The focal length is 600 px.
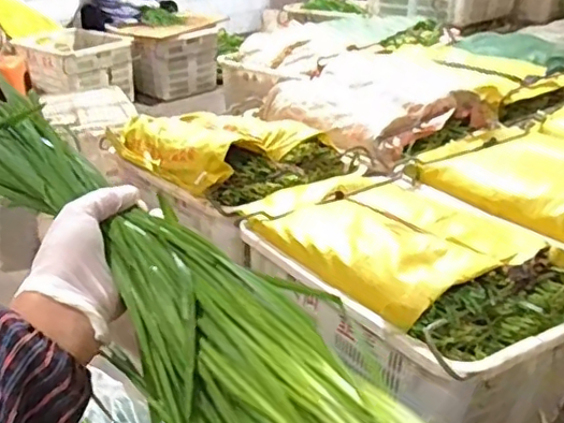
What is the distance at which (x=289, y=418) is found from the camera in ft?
1.07

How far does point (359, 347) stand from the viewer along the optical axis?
3.797 ft

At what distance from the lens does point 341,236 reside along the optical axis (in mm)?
1241

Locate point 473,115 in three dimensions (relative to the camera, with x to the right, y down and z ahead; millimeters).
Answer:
(575, -274, 2068)

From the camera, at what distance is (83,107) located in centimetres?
236.6

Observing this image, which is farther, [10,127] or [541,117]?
[541,117]

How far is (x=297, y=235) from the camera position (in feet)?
4.21

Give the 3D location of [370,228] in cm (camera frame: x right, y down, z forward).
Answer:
(16.6, 4.1, 123.7)

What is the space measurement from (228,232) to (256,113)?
30.23 inches

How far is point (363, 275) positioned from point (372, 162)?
2.163 ft

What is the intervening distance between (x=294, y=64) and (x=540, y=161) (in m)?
1.47

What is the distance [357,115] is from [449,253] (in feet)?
2.88

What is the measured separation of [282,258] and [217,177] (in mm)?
291

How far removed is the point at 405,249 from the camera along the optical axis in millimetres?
1173

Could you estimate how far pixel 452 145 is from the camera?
1.82m

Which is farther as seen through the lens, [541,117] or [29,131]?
[541,117]

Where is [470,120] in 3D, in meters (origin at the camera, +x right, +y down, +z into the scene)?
(0.563, -0.256, 2.055)

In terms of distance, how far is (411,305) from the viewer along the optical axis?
1048 millimetres

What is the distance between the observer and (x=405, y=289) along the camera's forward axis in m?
1.07

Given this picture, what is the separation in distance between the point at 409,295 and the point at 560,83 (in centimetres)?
147.8
